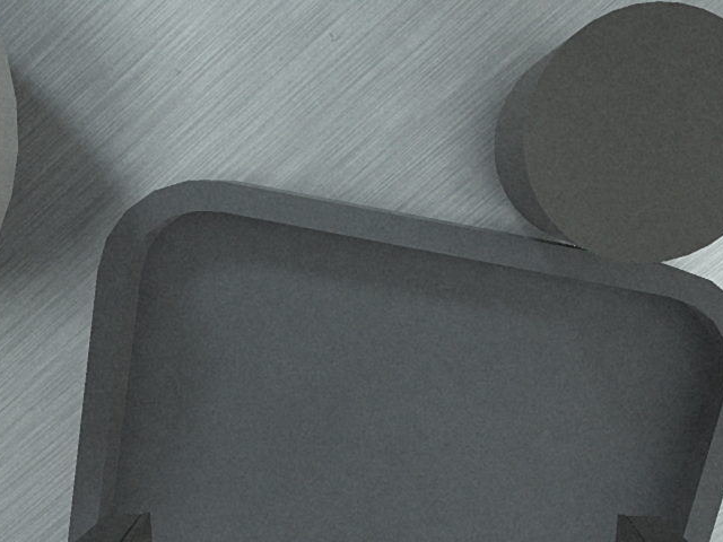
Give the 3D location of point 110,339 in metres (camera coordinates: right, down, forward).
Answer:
(-0.065, 0.018, 0.157)

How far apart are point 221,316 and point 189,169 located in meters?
0.040

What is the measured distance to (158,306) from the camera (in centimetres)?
16.4

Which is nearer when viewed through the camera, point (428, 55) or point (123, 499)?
point (428, 55)

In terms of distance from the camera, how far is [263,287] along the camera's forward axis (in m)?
0.162

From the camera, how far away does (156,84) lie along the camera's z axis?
158 millimetres

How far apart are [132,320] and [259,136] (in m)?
0.060

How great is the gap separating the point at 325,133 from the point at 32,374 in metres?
0.107

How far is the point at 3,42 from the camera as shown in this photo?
15.8 cm

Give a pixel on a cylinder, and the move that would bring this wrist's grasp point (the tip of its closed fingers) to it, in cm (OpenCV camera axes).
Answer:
(641, 133), offset (5.1, -8.6, -1.8)

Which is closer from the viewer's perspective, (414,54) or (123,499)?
(414,54)

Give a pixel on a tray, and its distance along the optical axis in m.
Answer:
[397,378], 0.164 m

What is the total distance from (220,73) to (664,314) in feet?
0.439

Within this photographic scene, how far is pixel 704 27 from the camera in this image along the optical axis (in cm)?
11.4

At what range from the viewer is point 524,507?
16.9 cm

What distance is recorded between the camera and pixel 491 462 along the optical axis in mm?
167

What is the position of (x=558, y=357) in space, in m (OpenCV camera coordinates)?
(0.054, 0.024, 0.161)

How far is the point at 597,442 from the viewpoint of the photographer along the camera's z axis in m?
0.164
